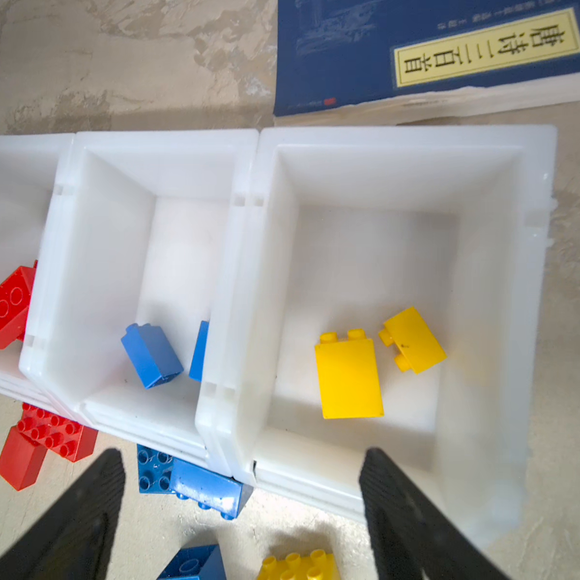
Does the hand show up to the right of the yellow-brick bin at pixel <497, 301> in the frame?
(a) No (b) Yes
a
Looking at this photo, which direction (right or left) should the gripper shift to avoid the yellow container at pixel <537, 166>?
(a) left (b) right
a
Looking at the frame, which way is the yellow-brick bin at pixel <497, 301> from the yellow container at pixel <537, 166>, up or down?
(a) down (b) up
a
